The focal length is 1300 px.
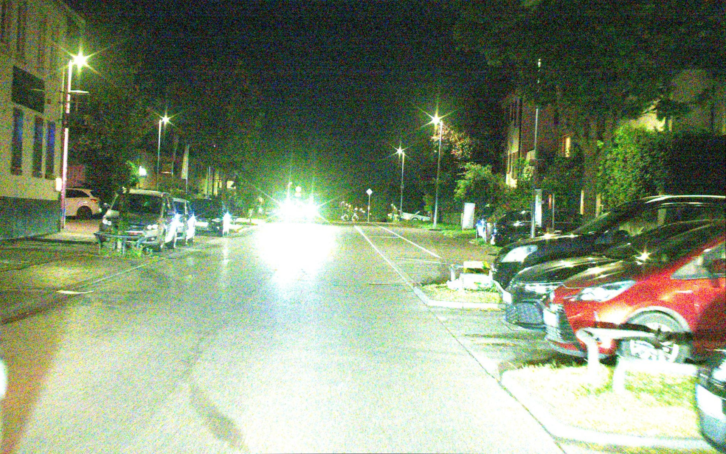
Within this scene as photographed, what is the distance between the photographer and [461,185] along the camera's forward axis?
260 ft

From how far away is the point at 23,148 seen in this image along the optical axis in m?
36.3

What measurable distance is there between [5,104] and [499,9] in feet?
59.6

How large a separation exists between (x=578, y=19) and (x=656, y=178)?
52.6 feet

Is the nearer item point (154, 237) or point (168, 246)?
point (154, 237)

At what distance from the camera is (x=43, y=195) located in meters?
38.9

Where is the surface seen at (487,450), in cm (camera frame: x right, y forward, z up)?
(80, 815, -143)

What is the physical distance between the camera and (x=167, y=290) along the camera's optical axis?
21373mm

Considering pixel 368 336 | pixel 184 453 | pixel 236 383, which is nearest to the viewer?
pixel 184 453

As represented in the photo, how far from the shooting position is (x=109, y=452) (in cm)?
787

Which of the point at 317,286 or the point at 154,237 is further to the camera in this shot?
the point at 154,237

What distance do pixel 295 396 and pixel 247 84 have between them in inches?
1971

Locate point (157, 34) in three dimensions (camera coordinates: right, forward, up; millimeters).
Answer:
(-5011, 31946, 4585)

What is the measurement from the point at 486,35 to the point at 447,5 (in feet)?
3.26

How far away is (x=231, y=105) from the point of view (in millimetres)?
61593

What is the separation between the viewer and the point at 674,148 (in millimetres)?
33659

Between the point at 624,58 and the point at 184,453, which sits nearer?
the point at 184,453

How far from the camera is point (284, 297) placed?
20.6m

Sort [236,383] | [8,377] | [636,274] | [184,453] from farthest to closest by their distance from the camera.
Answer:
[636,274] > [236,383] > [184,453] > [8,377]

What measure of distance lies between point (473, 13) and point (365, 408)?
11786mm

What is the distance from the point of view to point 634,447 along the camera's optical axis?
7.96m

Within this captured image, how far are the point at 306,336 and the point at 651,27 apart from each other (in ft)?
24.7

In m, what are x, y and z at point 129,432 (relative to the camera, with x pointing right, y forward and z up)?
(-1.54, 8.64, -1.39)
